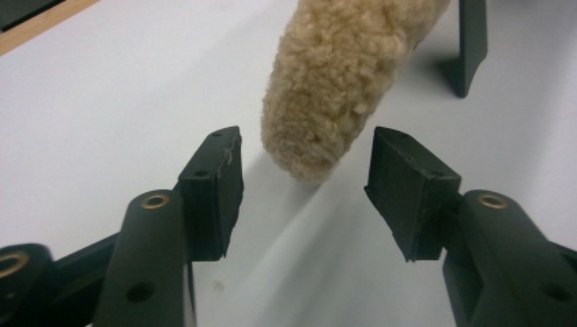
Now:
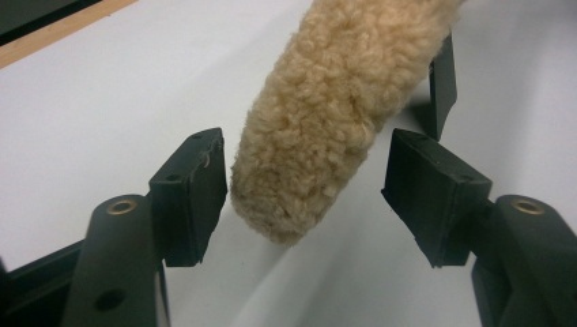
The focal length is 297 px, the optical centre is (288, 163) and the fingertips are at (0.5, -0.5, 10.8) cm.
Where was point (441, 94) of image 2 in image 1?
[470, 48]
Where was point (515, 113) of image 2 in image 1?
[550, 68]
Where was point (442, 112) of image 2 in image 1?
[471, 67]
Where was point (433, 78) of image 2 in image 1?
[463, 31]
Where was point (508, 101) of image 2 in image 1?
[544, 55]
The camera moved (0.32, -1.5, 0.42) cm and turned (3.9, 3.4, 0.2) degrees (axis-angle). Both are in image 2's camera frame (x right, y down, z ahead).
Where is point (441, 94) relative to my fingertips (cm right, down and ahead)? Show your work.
Match in image 1: (470, 48)
Lens distortion: small
With the camera's turn undone = (470, 48) rotated by (-3.9, -3.4, -0.2) degrees = (442, 73)
Disparity in y = 73 − 94 = -21 px
Pixels from centre = 73 − 163 = -90 px
Depth = (focal length × move down − pixels from centre × move ahead) / disparity = (297 × (-1.5) − (-90) × 0.42) / (-21) = (-445.5 − (-37.8)) / (-21) = -407.7 / (-21) = 19.4 cm
Right of the camera = (x − centre x) × depth / focal length = (441 − 288) × 19.4 / 297 = 10.0 cm
Down from the camera = (y − centre y) × depth / focal length = (94 − 163) × 19.4 / 297 = -4.5 cm
From the fingertips = (right, down, depth) − fingertips = (10.0, -4.5, 19.4) − (0.5, -0.5, 10.8) = (9.5, -4.0, 8.6) cm
Between the fingers? no
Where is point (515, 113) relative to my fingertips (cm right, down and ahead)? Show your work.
Match in image 1: (550, 68)
Lens distortion: small
With the camera's turn undone = (550, 68) rotated by (-3.9, -3.4, -0.2) degrees = (516, 93)
Disparity in y = 93 − 113 = -20 px
Pixels from centre = 93 − 163 = -70 px
Depth = (focal length × move down − pixels from centre × move ahead) / disparity = (297 × (-1.5) − (-70) × 0.42) / (-20) = (-445.5 − (-29.4)) / (-20) = -416.1 / (-20) = 20.8 cm
Right of the camera ≈ 16.1 cm
Down from the camera ≈ -3.6 cm
From the fingertips = (right, down, depth) − fingertips = (16.1, -3.6, 20.8) − (0.5, -0.5, 10.8) = (15.6, -3.1, 10.0) cm
Between the fingers? no
